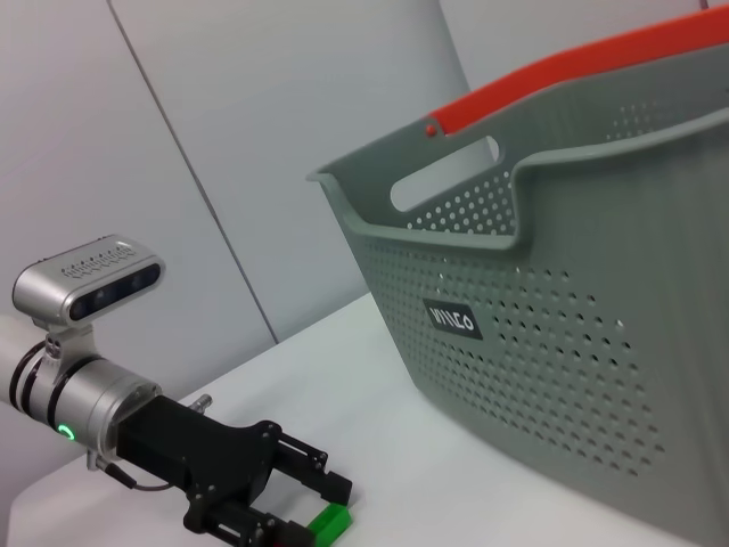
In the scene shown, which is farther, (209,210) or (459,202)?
(209,210)

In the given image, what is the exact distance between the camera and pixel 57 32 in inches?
27.18

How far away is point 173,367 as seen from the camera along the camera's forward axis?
0.787 m

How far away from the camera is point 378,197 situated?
21.43 inches

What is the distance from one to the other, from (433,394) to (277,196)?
0.386 meters

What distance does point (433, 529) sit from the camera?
40.0 cm

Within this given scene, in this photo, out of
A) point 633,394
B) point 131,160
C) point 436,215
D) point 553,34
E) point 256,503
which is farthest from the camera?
point 131,160

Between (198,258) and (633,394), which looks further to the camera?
(198,258)

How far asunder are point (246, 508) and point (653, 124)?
1.298 ft

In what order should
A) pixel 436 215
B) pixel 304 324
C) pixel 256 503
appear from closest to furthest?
pixel 256 503, pixel 436 215, pixel 304 324

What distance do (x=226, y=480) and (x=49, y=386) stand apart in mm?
138

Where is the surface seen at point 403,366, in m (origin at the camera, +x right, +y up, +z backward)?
(0.029, -0.080, -0.612)

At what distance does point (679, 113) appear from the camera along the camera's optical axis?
498mm

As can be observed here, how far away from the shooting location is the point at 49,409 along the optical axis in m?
0.452

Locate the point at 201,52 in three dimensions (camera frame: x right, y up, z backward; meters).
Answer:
(-0.183, 0.240, -0.747)

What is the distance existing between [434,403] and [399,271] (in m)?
0.131

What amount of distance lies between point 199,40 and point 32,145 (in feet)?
0.666

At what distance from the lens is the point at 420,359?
19.04 inches

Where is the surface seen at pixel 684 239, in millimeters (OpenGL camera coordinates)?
(104, 12, -232)

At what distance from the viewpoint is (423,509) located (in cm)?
41.8

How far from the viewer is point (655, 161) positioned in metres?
0.220

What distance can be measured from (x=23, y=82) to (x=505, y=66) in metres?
0.491

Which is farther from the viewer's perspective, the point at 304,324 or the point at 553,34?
the point at 304,324
